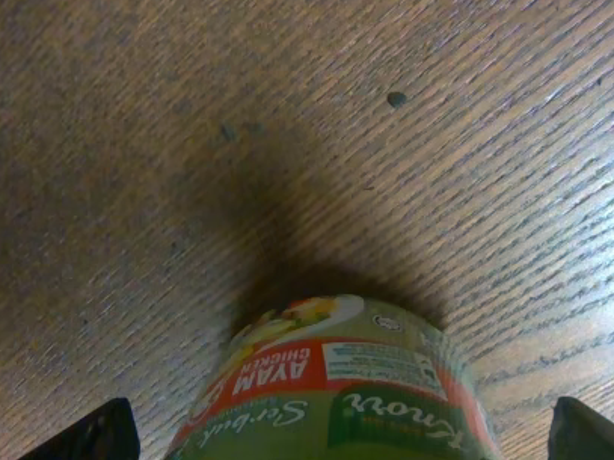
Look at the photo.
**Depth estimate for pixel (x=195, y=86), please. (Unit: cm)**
10.8

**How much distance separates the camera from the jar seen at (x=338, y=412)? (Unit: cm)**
7.2

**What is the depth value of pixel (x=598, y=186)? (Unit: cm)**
10.3

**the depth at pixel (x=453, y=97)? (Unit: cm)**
10.2

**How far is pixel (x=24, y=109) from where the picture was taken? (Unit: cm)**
11.4

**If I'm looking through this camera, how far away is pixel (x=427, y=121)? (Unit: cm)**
10.4

